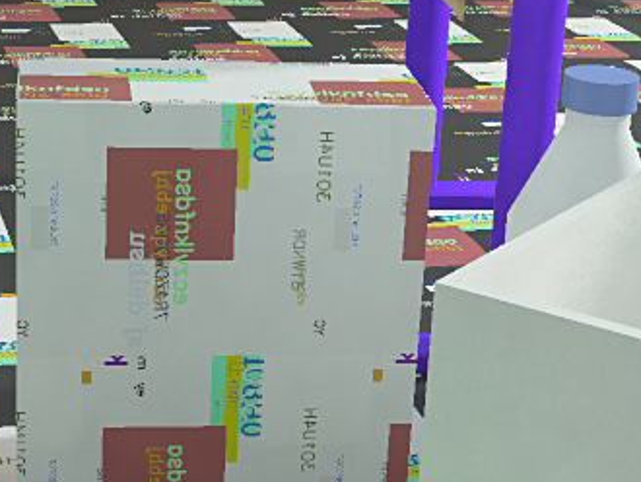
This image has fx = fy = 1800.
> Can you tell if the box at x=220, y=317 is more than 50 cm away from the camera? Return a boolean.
true
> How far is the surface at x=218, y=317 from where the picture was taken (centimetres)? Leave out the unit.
67
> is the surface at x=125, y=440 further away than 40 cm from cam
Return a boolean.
true
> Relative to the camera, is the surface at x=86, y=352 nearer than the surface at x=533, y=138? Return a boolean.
true
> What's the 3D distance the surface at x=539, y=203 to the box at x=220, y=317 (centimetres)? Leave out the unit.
14
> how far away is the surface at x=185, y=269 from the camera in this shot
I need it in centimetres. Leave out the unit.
66
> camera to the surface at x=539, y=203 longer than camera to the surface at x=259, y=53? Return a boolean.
false
